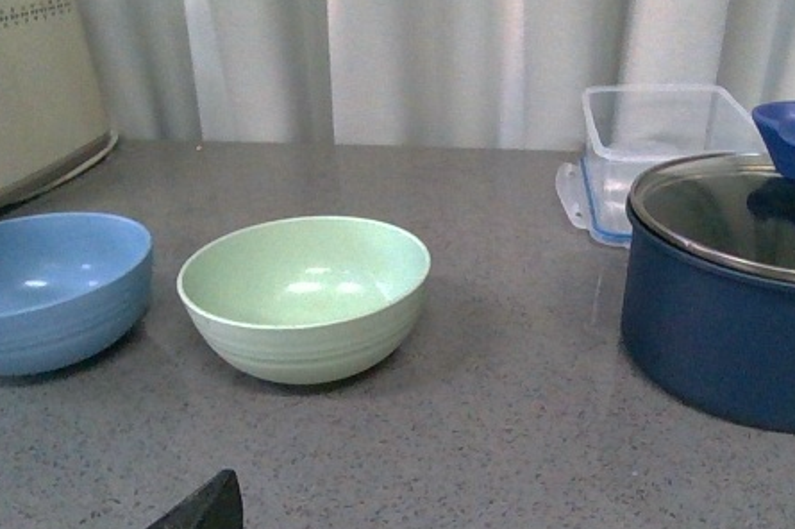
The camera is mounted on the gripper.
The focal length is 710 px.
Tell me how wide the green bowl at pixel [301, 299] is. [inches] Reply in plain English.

The physical width of the green bowl at pixel [301, 299] comes out to 4.9 inches.

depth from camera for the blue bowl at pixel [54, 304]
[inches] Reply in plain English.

Along the camera's viewing axis, the blue bowl at pixel [54, 304] is 13.9 inches out.

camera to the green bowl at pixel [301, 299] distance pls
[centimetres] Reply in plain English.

The green bowl at pixel [301, 299] appears at a camera distance of 44.4 centimetres.

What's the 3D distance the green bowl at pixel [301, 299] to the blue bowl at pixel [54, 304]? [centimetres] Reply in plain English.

The green bowl at pixel [301, 299] and the blue bowl at pixel [54, 304] are 13.8 centimetres apart.

